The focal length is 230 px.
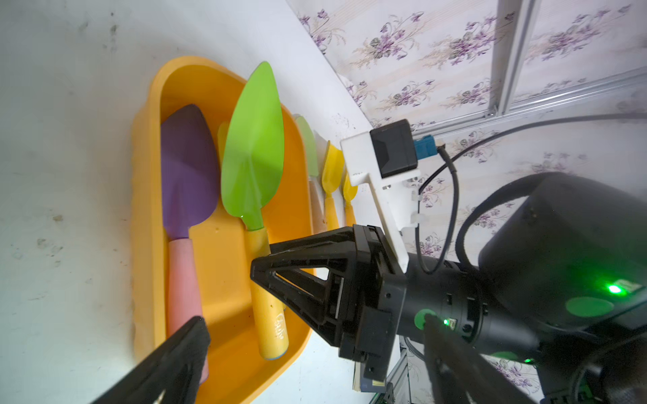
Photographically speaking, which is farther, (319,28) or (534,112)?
(534,112)

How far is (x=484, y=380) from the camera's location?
0.217 ft

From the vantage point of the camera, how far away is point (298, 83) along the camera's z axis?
40.7 centimetres

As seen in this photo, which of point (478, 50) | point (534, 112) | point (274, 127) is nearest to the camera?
point (274, 127)

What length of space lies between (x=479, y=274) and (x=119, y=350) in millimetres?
255

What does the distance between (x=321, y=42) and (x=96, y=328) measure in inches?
23.40

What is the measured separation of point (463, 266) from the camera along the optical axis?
6.44 inches

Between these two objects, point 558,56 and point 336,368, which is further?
point 558,56

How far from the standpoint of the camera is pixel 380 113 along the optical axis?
2.644 ft

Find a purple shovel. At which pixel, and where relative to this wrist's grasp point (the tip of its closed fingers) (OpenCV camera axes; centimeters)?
(187, 164), offset (-11.9, -8.0, 10.9)

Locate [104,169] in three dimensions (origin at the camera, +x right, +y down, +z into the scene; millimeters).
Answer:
(-157, -20, 165)

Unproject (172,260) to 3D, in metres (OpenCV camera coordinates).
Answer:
(-0.121, 0.047, 0.185)

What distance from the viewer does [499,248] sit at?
0.445 feet

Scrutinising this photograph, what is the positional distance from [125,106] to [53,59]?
4.1 centimetres

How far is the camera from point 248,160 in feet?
0.557

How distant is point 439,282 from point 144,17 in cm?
31.6

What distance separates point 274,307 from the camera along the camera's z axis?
0.182 metres

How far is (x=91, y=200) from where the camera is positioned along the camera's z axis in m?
0.157
